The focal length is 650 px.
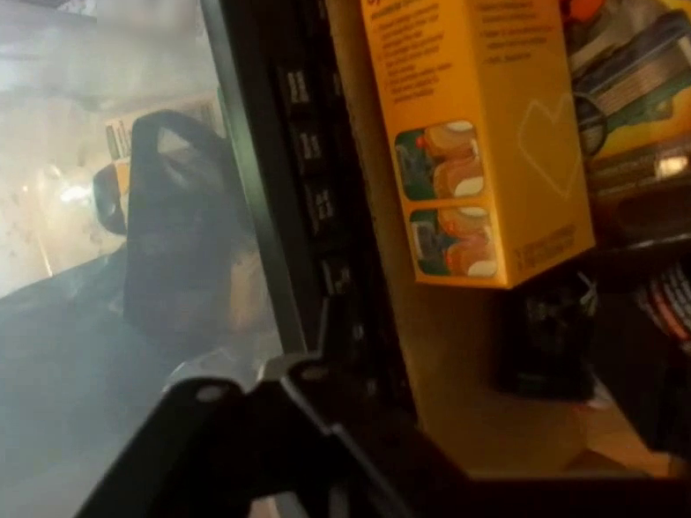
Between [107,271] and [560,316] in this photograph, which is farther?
[107,271]

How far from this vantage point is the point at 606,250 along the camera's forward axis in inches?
8.39

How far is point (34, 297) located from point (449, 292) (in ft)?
1.042

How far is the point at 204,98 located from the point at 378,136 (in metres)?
0.146

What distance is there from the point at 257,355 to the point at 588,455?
0.172 meters

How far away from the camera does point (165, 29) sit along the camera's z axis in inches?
16.30

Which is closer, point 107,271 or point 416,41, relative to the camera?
point 416,41

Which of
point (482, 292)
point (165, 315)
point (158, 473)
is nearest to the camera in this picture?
point (158, 473)

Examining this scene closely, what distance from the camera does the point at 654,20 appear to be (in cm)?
18.4

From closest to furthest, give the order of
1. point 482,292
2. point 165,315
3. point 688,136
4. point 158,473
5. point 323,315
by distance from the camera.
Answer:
1. point 158,473
2. point 323,315
3. point 688,136
4. point 482,292
5. point 165,315

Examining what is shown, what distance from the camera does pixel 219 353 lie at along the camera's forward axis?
1.165 feet

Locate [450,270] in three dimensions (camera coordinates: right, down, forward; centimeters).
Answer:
(3.4, 0.3, 20.5)

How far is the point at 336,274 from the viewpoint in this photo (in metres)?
0.206

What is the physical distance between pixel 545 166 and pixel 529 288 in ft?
0.159

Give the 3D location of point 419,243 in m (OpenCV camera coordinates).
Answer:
(0.024, -0.005, 0.213)

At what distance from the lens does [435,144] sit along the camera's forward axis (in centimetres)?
19.7

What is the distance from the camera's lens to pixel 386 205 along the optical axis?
215 millimetres

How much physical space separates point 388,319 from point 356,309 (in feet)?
0.042

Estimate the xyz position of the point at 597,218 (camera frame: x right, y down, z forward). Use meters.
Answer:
(0.083, -0.014, 0.211)

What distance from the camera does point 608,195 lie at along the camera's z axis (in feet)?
0.677

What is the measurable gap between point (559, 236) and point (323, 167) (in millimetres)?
78

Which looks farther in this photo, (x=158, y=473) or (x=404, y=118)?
(x=404, y=118)

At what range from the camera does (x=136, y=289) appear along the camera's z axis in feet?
1.240
